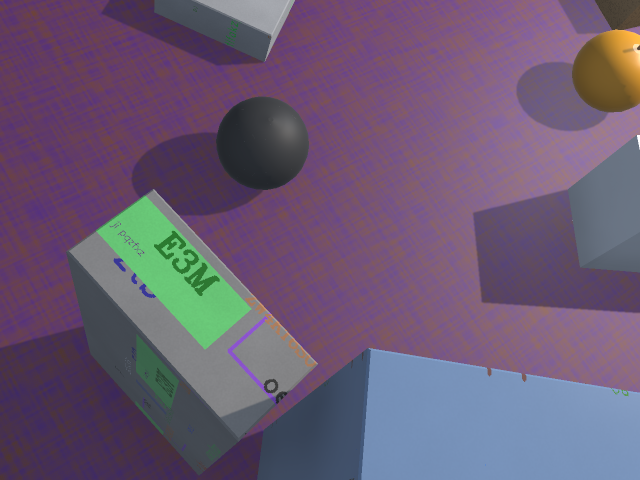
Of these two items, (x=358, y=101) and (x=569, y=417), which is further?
(x=358, y=101)

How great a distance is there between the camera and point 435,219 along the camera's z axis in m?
0.48

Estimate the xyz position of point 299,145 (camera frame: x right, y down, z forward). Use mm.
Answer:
(-12, -56, 421)

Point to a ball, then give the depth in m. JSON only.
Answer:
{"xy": [262, 143], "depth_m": 0.409}

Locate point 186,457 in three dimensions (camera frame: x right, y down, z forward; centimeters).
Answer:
(-7.0, 11.4, 37.3)

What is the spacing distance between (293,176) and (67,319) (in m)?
0.15

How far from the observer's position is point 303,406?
0.30 meters

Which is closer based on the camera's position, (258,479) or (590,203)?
(258,479)

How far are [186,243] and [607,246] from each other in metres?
0.31

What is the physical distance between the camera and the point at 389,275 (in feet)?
1.50

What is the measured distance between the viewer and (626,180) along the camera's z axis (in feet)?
1.48

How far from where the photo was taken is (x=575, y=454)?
22.5 centimetres

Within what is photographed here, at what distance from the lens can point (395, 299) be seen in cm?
45.1

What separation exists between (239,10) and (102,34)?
9.2 cm

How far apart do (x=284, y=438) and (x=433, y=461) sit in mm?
133

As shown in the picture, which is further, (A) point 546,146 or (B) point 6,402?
(A) point 546,146

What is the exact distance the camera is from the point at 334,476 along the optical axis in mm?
233

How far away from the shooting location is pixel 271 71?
1.618 feet
